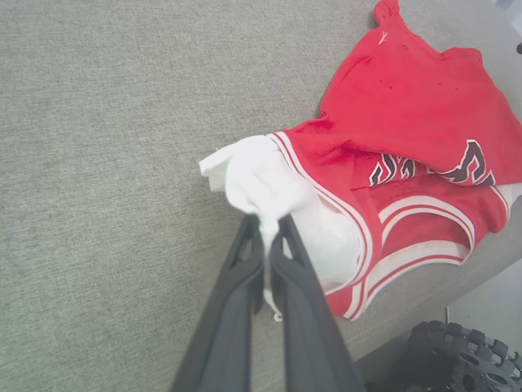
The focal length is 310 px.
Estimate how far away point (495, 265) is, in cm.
33.5
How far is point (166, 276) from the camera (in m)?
0.199
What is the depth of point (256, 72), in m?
0.275
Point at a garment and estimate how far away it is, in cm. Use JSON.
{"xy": [417, 158], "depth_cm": 25.5}
